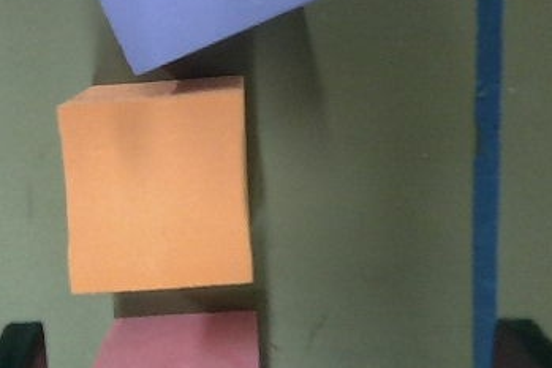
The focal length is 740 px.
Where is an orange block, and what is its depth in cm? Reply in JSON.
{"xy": [151, 149], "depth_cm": 22.7}
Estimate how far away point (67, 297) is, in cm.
30.1
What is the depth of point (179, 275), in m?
0.24
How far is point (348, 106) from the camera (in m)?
0.28
